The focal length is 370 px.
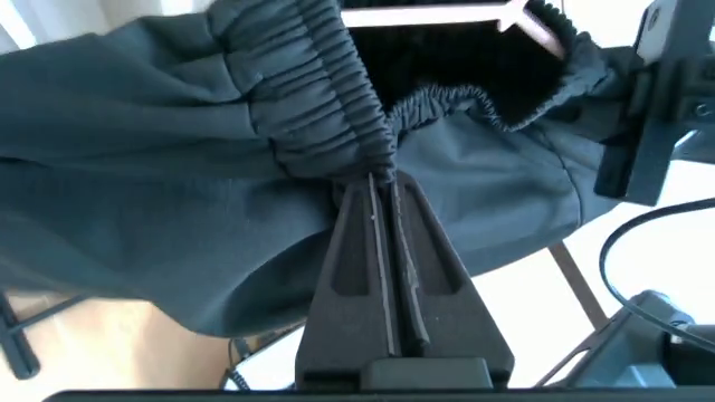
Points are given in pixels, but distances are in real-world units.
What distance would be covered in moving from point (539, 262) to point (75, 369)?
5.482ft

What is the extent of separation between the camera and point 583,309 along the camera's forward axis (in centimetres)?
157.5

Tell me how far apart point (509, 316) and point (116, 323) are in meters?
1.360

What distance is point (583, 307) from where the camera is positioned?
1557 millimetres

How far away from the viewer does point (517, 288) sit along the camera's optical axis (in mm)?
1505

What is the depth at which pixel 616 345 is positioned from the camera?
41.7cm

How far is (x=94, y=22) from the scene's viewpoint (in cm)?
66.5

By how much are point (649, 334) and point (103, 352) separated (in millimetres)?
1173

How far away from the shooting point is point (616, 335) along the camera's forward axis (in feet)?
1.396

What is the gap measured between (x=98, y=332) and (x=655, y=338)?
3.893ft

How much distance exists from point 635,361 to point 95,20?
996mm

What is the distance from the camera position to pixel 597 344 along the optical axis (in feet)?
1.384

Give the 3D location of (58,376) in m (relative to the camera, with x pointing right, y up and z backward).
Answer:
(-0.751, -0.445, -0.902)

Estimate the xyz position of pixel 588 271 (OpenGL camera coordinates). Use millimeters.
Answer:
(976, -299, -1509)

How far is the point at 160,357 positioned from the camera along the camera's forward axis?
99.2cm

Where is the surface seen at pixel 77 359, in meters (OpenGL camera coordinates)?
(-0.721, -0.411, -0.925)

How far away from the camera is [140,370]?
96.8 centimetres
